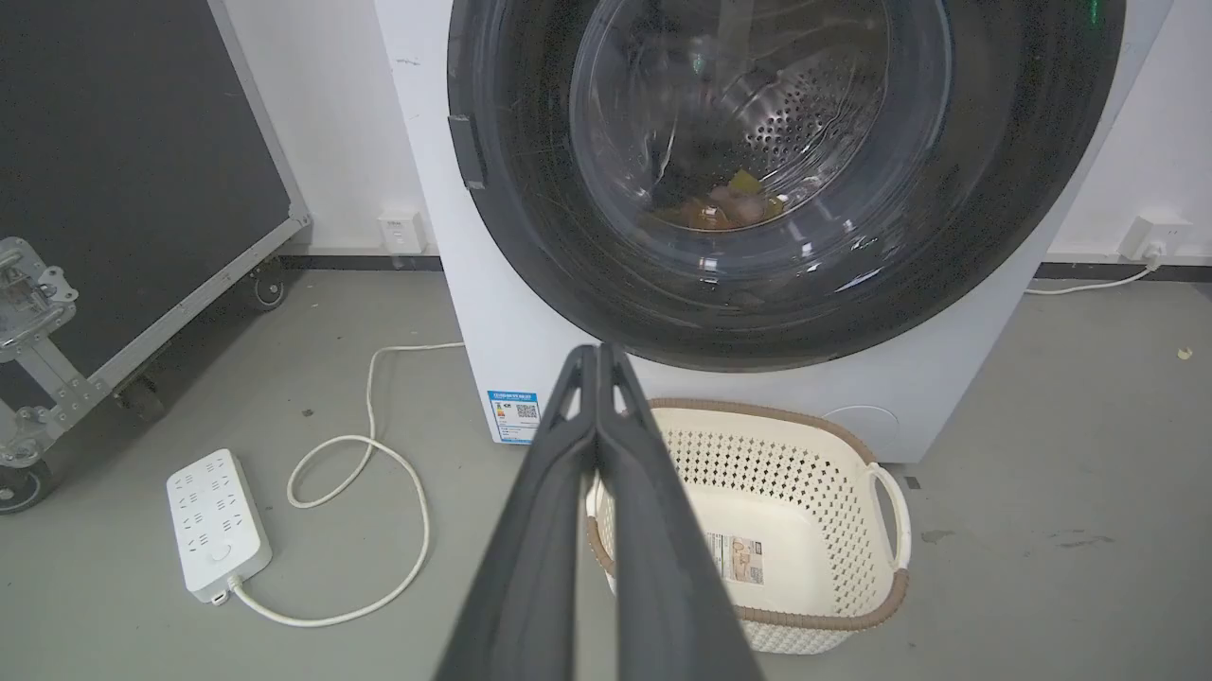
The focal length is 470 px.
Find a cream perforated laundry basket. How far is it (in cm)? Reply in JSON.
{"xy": [780, 474], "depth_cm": 61.2}
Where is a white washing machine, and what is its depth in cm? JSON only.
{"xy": [751, 183], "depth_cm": 46.1}
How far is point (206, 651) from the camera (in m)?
0.526
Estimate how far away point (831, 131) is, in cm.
41.7
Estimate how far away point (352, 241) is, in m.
1.190
